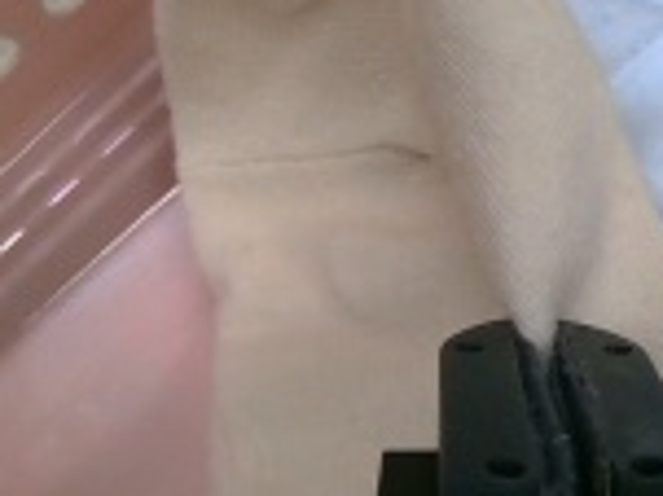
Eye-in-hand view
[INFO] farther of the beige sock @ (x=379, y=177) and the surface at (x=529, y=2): beige sock @ (x=379, y=177)
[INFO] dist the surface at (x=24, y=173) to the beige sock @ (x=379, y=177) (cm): 6.3
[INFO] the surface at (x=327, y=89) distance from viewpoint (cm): 12.5
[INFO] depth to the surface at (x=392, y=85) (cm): 12.0
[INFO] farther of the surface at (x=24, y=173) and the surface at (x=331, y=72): surface at (x=24, y=173)
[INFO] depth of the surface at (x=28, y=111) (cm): 15.7
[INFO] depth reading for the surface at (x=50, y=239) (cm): 16.1
